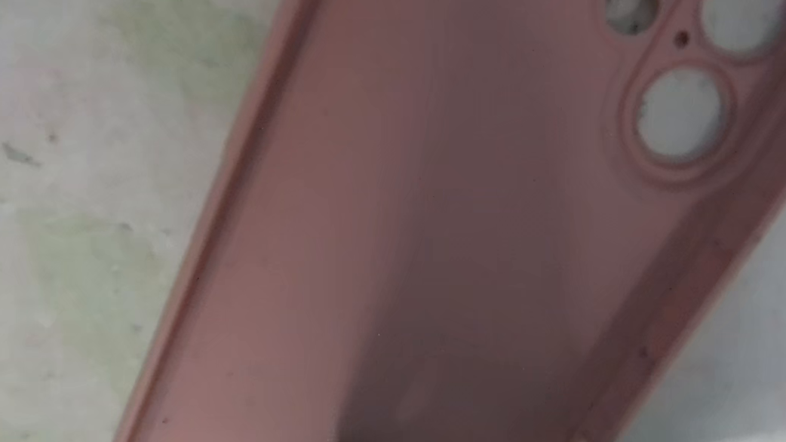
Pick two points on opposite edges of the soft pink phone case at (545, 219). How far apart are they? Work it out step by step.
Real size ≈ 8.1 cm
Edge pixels: (248, 104), (721, 287)
Size in the image = √((721 − 248)² + (287 − 104)²) = 507 px
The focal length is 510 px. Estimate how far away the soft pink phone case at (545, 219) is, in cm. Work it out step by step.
Distance = focal length × real size ÷ size in the image = 510 × 8.1 ÷ 507 = 8.1 cm
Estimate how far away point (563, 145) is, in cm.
8.1
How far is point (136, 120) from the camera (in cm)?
8.1
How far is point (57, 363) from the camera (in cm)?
9.2
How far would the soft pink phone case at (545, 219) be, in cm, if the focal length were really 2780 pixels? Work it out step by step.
Distance = focal length × real size ÷ size in the image = 2780 × 8.1 ÷ 507 = 44.4 cm
